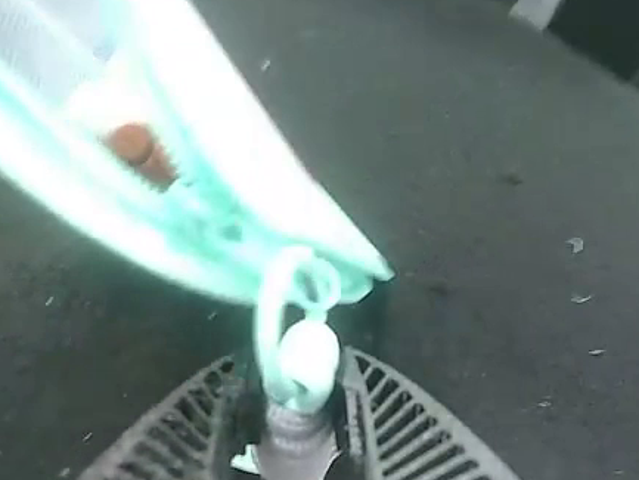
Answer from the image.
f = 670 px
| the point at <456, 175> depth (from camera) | 0.35 m |
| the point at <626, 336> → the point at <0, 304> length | 0.26 m |
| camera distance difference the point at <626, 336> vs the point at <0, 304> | 0.06 m |
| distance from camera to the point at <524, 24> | 0.46 m |
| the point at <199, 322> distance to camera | 0.26 m |
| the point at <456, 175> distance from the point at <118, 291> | 0.18 m |
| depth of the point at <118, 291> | 0.26 m |
